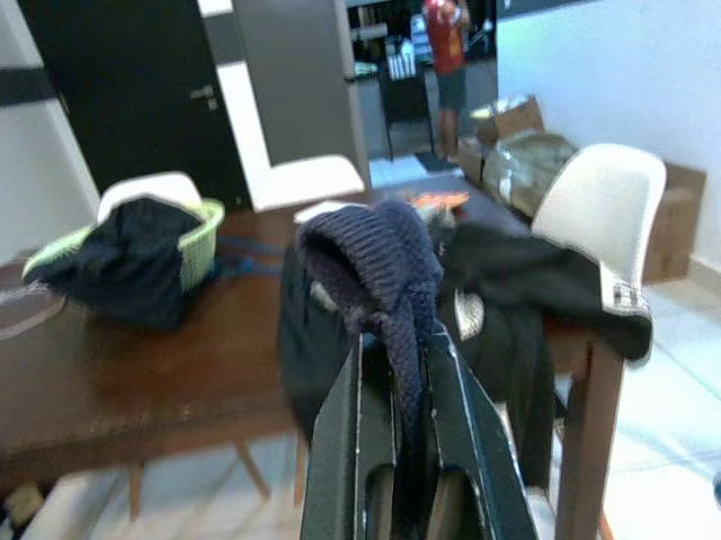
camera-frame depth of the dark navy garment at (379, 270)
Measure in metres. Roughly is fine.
0.08 metres
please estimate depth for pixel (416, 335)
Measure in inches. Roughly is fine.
3 inches
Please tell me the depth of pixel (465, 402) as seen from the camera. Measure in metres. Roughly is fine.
0.07 metres
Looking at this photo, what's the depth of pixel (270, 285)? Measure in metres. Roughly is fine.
0.64 metres
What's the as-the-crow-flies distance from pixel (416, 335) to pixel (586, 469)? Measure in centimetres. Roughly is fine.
63 centimetres
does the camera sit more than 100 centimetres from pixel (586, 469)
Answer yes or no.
no
